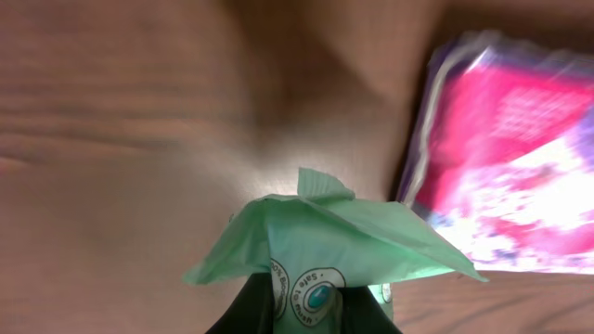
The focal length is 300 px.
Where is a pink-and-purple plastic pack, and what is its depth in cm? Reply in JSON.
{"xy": [497, 184], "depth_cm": 15.3}
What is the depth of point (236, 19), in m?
0.164
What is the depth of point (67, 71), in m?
0.167
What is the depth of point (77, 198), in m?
0.198
